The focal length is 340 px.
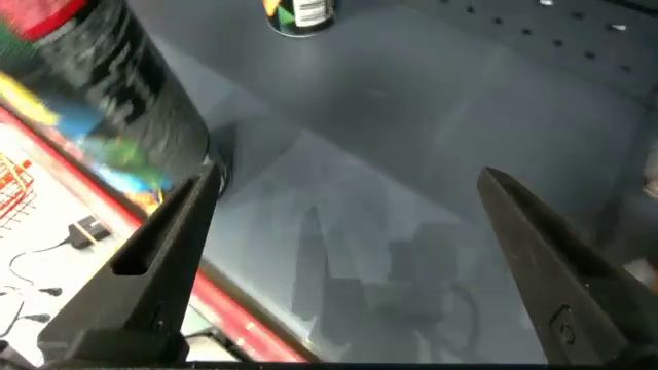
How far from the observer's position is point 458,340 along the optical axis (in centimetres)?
20.5

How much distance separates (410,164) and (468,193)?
47 mm

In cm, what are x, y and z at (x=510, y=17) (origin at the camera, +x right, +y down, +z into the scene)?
(15.1, -13.8, 28.0)

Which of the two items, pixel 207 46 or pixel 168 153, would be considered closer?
pixel 168 153

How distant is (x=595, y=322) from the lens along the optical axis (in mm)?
68

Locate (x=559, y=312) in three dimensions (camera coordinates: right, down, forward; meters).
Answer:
(0.054, 0.031, 0.079)

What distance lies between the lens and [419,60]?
0.306 meters

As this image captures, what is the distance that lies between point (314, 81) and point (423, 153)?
0.113 metres

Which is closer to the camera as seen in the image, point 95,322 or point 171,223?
point 95,322

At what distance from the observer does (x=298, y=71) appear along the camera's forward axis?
29.9 centimetres

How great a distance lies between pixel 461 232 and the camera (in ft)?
0.774

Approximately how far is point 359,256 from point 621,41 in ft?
0.819

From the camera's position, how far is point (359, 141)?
0.269 m

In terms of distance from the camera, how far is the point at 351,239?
23.4 centimetres

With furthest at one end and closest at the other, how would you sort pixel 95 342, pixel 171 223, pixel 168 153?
pixel 168 153 → pixel 171 223 → pixel 95 342

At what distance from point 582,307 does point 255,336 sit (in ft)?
0.592

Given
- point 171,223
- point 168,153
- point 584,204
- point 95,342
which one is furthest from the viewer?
point 584,204

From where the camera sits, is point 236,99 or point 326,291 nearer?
point 326,291

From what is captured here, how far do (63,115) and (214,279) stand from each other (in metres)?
0.133

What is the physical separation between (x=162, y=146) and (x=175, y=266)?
103 millimetres

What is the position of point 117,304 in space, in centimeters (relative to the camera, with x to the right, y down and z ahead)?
(-4.2, 2.4, 6.7)

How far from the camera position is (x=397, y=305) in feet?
0.704

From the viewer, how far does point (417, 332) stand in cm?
20.7
